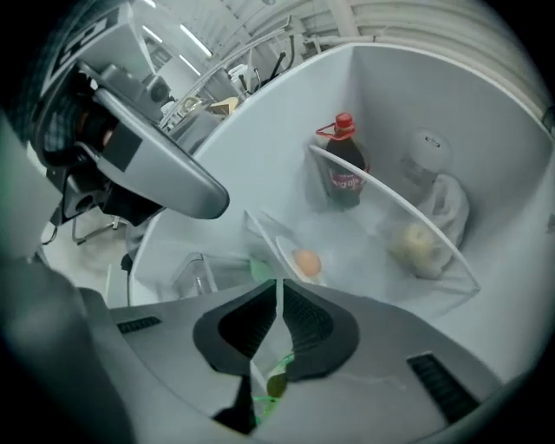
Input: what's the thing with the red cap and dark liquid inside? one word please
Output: bottle
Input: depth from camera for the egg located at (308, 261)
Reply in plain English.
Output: The egg located at (308, 261) sits about 0.24 m away.
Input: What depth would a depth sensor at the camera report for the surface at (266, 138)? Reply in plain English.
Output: Roughly 0.21 m from the viewpoint.
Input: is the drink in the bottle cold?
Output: i can't tell from a photo how cold the drink is.
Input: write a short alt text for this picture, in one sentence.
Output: a robot gripper reaches into a white bin with clear dividers holding a few food and drink items.
